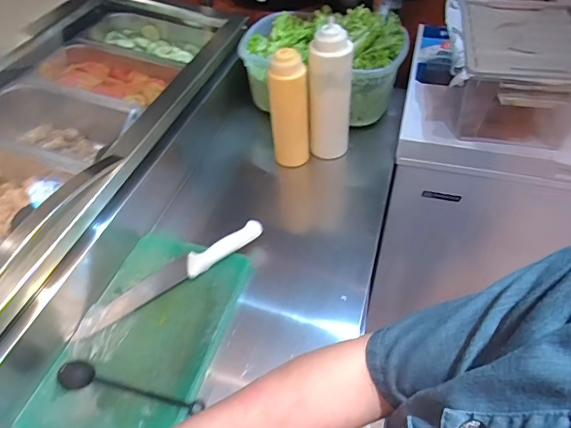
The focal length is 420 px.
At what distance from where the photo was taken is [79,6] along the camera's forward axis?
1.044 meters

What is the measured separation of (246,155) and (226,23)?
0.325m

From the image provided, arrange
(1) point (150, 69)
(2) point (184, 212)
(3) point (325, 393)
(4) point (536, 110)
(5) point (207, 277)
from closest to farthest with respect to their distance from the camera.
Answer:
1. (3) point (325, 393)
2. (5) point (207, 277)
3. (4) point (536, 110)
4. (1) point (150, 69)
5. (2) point (184, 212)

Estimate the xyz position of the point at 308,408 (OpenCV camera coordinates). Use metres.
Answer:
(0.018, 0.153, 0.327)

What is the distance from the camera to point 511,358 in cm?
22.1

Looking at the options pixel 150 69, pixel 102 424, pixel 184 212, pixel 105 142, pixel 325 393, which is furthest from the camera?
pixel 184 212

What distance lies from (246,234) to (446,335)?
441 millimetres

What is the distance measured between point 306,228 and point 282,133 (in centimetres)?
47.3

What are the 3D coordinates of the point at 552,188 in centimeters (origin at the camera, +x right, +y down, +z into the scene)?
(51.9, -5.0, 81.3)

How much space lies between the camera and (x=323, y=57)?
708 millimetres

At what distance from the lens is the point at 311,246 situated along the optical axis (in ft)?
4.261

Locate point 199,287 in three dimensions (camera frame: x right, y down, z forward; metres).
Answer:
(-0.128, 0.110, 0.627)

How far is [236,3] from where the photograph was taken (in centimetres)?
117.8

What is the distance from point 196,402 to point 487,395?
397mm

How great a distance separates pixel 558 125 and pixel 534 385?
2.297 feet

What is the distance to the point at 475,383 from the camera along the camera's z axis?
232mm

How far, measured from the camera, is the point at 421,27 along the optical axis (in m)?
1.047

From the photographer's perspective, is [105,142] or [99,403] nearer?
[99,403]

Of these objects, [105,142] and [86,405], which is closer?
[86,405]

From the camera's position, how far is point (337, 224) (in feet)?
4.010

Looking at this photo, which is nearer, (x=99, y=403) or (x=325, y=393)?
(x=325, y=393)

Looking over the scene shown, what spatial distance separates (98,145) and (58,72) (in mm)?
170

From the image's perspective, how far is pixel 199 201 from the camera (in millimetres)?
1146
